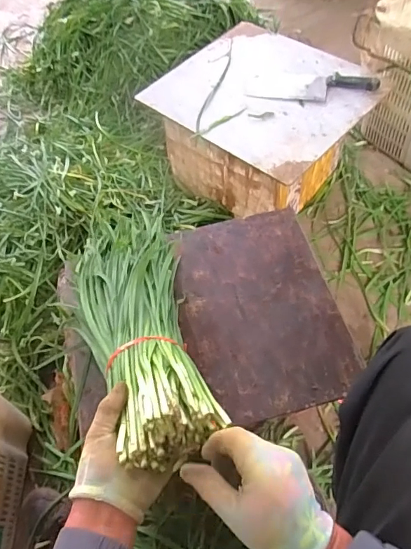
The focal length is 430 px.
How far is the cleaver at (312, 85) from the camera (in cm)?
95.9
